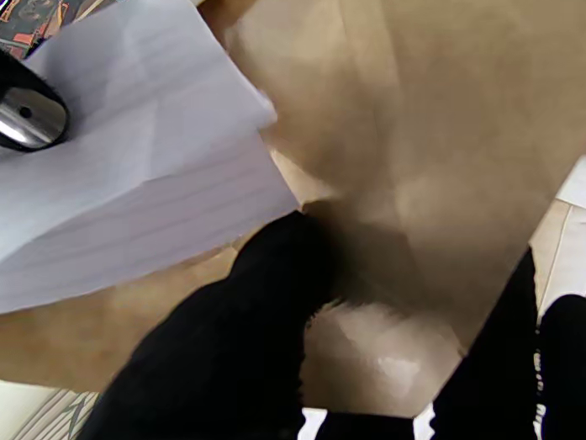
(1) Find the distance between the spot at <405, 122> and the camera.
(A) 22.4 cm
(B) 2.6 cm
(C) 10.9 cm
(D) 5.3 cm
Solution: C
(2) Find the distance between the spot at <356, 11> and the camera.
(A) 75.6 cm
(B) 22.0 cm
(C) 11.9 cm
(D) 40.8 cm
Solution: C
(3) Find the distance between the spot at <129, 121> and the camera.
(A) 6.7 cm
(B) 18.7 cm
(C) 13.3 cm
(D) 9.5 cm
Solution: C
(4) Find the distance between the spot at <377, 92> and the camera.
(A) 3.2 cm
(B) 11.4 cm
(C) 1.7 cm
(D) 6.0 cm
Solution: B
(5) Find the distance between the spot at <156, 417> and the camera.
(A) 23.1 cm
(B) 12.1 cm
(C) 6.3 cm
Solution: C
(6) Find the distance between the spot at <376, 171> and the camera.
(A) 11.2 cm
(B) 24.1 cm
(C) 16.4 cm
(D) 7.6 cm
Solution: A
